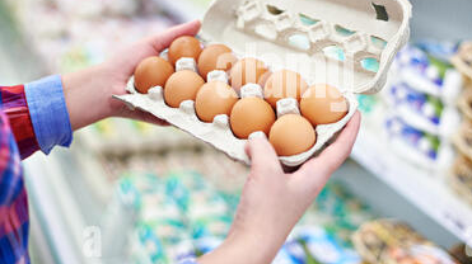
need width of the egg at column 323, row 104
(Unit: cm) 5 cm
Kindly provide the distance between the blue denim cuff at column 48, row 113 and the egg at column 323, row 104. (Unit: cm) 30 cm
How far into the scene is the blue denim cuff at column 48, row 113, counting from the camera (cm)? 93 cm
